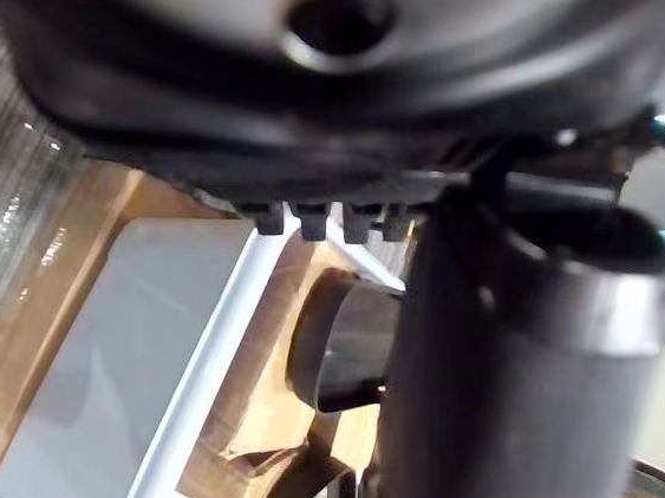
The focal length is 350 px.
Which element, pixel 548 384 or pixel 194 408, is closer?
pixel 548 384

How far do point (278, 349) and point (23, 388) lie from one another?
43.6 cm

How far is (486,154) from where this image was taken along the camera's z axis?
0.167 feet

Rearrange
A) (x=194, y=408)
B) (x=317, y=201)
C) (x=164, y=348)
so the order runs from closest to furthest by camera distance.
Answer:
(x=317, y=201) < (x=194, y=408) < (x=164, y=348)

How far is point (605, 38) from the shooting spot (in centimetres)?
4.0

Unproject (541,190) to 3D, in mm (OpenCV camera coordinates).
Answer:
(28, -8, 48)

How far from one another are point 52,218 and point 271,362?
1.836ft

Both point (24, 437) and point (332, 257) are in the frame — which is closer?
point (332, 257)

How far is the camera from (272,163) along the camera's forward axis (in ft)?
0.183

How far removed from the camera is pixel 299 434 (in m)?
0.392

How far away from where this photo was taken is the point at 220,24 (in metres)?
0.041

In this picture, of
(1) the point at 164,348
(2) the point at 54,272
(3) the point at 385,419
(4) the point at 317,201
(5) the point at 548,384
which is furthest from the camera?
(2) the point at 54,272

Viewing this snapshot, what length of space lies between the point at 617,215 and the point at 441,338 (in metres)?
0.032

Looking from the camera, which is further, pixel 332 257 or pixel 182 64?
pixel 332 257

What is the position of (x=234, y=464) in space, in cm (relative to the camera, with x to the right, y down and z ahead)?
(-9.0, 20.1, 32.3)

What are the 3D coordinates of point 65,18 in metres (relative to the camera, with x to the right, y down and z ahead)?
(-0.029, -0.025, 0.040)

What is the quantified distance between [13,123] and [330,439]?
68.4 centimetres

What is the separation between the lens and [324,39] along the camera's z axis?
0.042 m

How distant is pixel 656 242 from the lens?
0.149 feet

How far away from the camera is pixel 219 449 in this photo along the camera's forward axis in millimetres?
309

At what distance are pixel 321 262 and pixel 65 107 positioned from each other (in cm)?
32.4

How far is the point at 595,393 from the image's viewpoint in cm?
4.1
